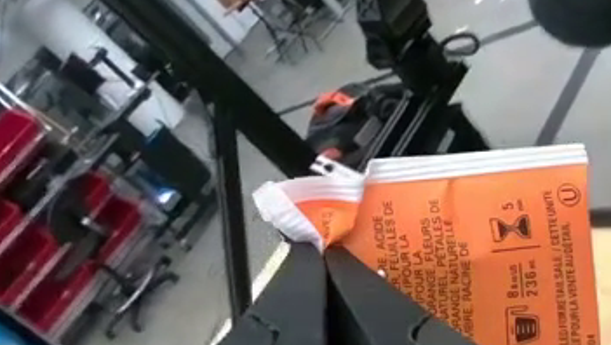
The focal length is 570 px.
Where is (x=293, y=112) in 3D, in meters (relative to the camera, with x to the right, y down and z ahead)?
(-0.093, -0.421, 3.973)

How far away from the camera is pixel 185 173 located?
3.845m

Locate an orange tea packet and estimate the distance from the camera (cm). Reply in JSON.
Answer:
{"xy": [474, 260], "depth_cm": 11.8}

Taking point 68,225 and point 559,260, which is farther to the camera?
point 68,225

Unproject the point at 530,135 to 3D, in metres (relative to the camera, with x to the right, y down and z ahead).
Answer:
(0.795, -0.133, 2.056)

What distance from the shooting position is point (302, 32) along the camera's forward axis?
5102mm

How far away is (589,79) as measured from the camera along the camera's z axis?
2.037 meters

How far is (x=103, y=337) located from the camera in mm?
3721

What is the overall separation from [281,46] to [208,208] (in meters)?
1.948

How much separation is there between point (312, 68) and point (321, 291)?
4.318 meters

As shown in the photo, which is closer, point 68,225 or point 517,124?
point 517,124

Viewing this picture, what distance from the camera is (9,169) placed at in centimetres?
365.6

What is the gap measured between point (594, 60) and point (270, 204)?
228.8cm

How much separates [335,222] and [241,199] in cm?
49.7

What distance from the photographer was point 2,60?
13.581 feet

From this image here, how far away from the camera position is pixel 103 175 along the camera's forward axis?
3.781 meters

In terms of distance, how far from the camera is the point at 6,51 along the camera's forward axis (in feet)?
13.655
